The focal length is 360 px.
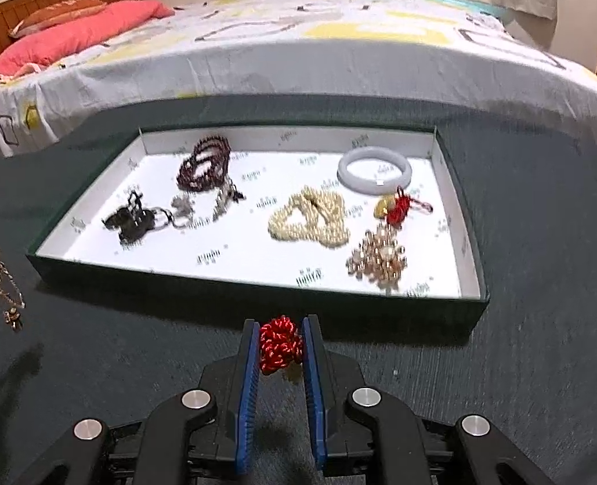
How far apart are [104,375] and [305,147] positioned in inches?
10.90

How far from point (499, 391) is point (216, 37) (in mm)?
771

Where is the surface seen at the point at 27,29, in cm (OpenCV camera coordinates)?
(-113.4, -91.0, 97.0)

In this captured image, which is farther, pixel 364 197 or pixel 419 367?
pixel 364 197

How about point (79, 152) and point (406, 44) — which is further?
point (406, 44)

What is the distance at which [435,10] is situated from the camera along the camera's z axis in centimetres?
96.9

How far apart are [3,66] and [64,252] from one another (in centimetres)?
131.3

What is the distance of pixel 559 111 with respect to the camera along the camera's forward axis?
427mm

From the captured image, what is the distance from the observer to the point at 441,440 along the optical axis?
0.069m

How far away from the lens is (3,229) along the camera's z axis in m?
0.310

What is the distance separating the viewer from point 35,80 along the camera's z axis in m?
0.716

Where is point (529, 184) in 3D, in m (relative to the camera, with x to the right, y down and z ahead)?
(0.243, -0.061, 0.314)

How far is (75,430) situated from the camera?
0.195ft

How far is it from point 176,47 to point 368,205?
0.596 metres

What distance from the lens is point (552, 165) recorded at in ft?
1.146

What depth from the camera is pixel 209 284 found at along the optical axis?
19.5cm

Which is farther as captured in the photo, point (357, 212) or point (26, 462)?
point (357, 212)
